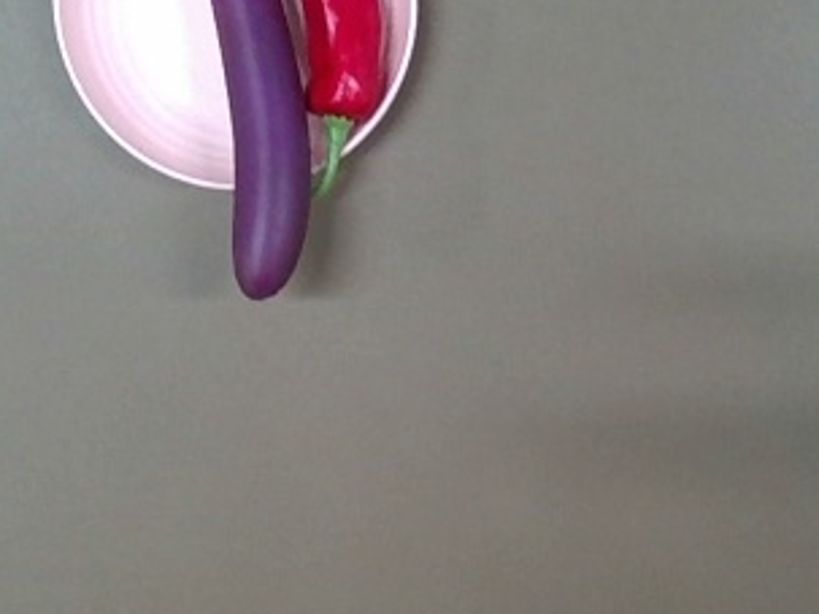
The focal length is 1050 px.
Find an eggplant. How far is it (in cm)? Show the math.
Location: (263, 79)
Endpoints: (224, 58), (294, 49)
Apparent size = sqrt((294 - 224)**2 + (58 - 49)**2) = 71 px
Physical size ~ 3.6 cm
Distance from the camera = focal length * physical size / apparent size = 1050 * 3.6 / 71 = 53.2 cm
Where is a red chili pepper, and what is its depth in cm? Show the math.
Location: (341, 4)
Endpoints: (307, 31), (382, 23)
Apparent size = sqrt((382 - 307)**2 + (31 - 23)**2) = 75 px
Physical size ~ 4.0 cm
Distance from the camera = focal length * physical size / apparent size = 1050 * 4.0 / 75 = 56.0 cm
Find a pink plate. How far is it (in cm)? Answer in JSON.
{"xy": [136, 36], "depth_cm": 59.0}
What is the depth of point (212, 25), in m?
0.590
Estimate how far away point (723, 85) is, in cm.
59.4
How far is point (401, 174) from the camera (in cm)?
60.5
